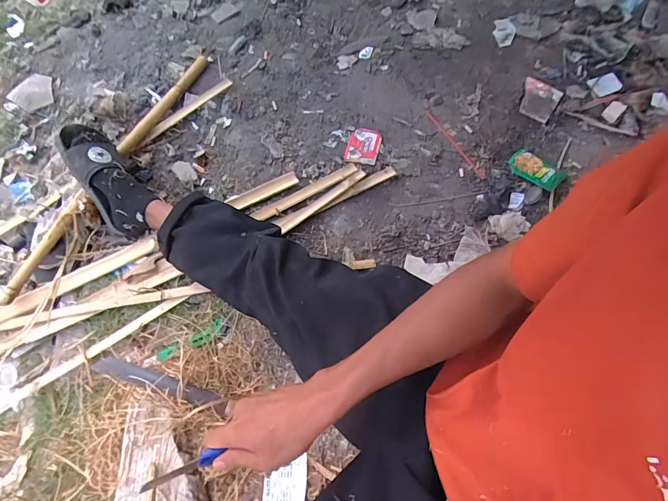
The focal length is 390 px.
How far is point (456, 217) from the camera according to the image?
884 mm

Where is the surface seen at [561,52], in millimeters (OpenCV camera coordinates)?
(636, -552, 1096)

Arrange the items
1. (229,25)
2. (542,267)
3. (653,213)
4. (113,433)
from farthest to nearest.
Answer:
1. (229,25)
2. (113,433)
3. (542,267)
4. (653,213)

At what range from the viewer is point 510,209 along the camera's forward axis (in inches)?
35.29

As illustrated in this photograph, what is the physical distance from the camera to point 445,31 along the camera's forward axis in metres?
1.120

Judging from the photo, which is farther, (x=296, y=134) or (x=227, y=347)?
(x=296, y=134)

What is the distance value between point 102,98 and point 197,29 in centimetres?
41.4

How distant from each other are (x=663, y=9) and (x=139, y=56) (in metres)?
1.531

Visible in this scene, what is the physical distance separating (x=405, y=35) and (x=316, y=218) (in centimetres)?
65.9

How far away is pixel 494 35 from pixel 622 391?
3.834 ft

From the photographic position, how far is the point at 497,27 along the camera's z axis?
44.83 inches

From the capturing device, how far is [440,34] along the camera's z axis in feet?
3.663

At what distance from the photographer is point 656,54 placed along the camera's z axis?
108.1 centimetres

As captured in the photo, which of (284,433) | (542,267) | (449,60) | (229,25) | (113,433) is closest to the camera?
(542,267)

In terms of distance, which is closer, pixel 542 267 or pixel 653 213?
pixel 653 213

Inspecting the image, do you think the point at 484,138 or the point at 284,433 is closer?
the point at 284,433

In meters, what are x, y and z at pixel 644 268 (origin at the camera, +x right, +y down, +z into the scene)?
(0.179, 0.011, 0.227)

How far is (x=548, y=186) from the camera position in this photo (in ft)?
2.964

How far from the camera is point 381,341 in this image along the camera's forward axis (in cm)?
37.7

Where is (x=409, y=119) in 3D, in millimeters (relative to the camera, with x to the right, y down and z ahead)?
(192, -335, 1001)

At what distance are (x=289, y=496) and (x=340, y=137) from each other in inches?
29.93

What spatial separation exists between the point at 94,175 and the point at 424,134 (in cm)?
75.7

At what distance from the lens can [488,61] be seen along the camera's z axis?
1066mm
